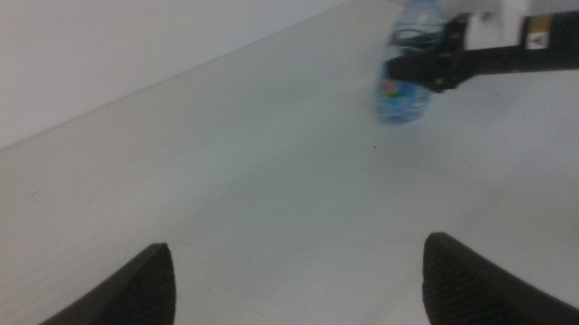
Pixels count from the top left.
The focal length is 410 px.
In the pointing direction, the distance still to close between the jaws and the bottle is 14.3 inches.
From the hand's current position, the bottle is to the right.
